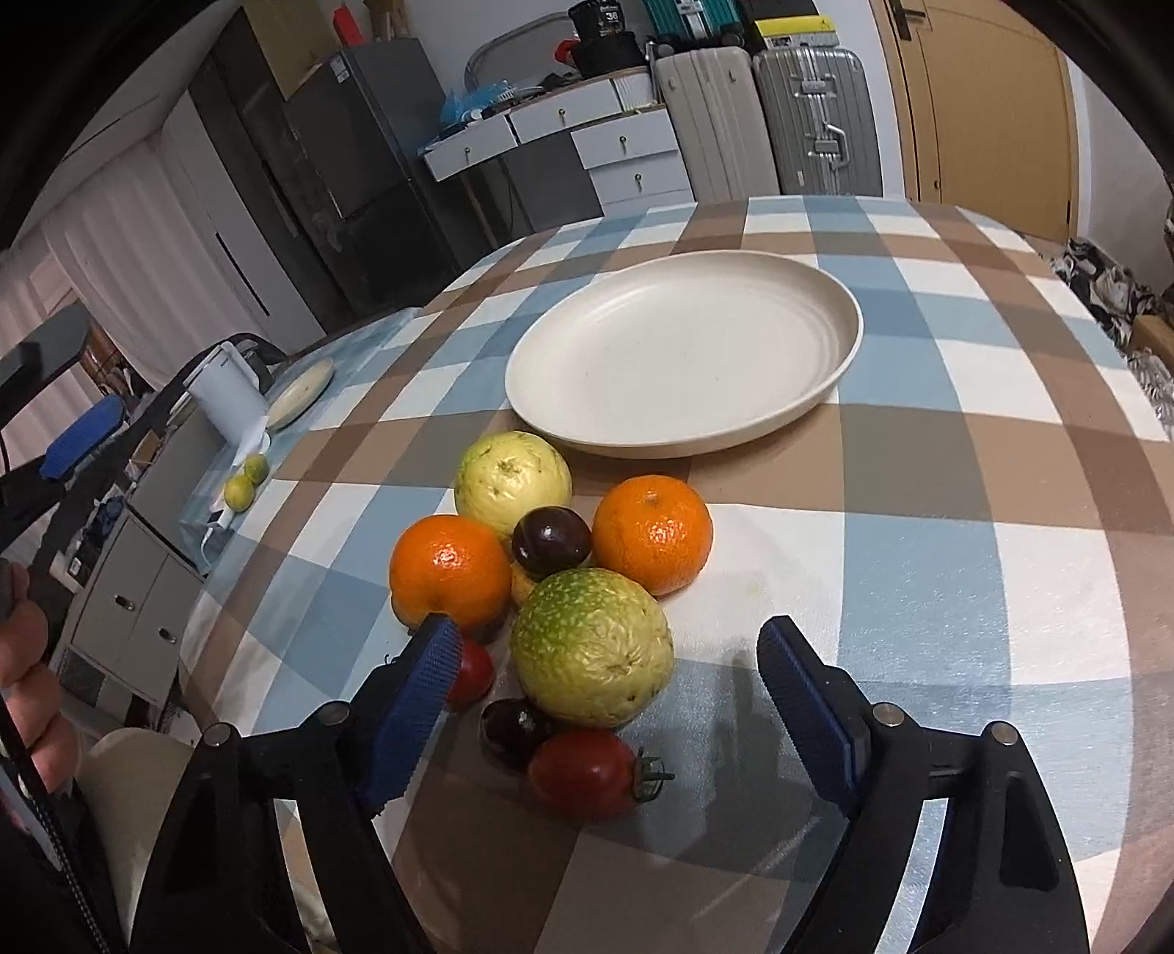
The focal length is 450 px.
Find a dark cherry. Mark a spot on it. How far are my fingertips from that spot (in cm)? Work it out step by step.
Where the fingertips would meet: pixel (611, 631), depth ≈ 12.9 cm
Dark cherry: pixel (552, 538), depth ≈ 15.0 cm
Forward = object depth − fingertip depth = 15.0 − 12.9 = 2.1 cm
Right of the fingertips ≈ -2.0 cm
Down from the fingertips ≈ -2.6 cm
Straight-line distance = √(forward² + right² + down²) = √(2.1² + (-2.0)² + (-2.6)²) = 3.9 cm
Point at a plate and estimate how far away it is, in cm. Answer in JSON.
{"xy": [312, 382], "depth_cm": 77.1}
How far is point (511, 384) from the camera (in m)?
0.25
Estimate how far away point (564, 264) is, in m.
0.46
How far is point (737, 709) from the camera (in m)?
0.13
